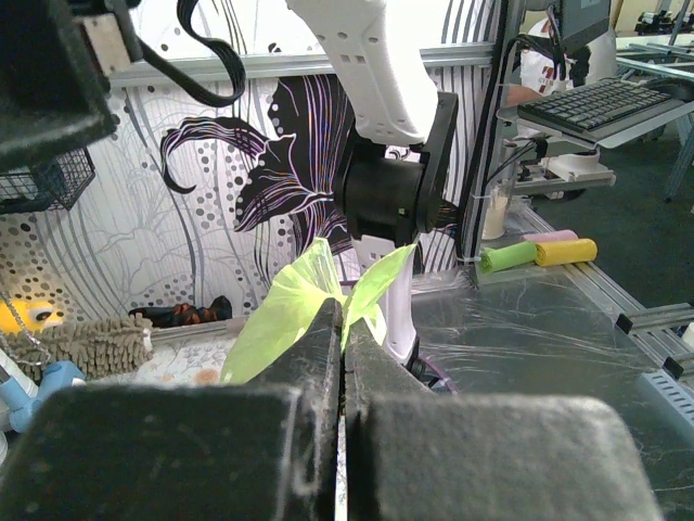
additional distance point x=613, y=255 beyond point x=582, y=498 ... 222.0 cm
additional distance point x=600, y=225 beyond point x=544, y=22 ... 181.4 cm
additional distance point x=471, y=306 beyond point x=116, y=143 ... 17.0 cm
